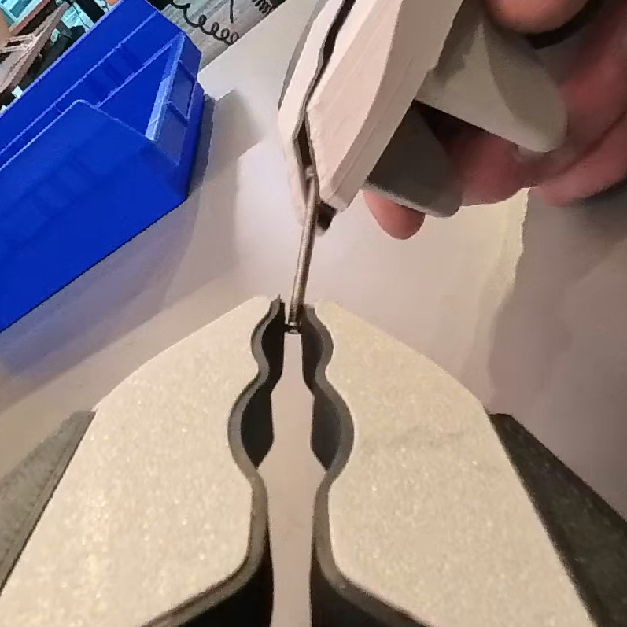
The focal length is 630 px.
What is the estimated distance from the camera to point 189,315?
373mm

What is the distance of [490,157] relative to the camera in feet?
0.64

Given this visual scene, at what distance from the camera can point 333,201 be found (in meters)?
0.14

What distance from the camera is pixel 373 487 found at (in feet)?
0.26

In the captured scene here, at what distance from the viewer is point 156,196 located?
47.6cm

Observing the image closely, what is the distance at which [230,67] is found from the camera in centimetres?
62.2

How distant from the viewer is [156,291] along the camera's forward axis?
0.42 m

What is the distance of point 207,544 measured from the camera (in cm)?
7.2
